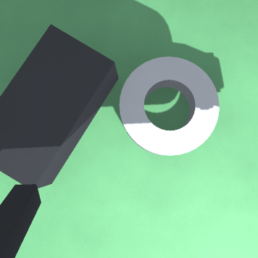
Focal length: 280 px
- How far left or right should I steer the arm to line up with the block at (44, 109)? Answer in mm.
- 68 mm to the left, roughly.
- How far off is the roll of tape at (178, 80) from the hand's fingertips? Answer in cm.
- Around 8.7 cm to the roll of tape at (178, 80).
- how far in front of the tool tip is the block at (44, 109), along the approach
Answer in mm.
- 57 mm in the pointing direction.
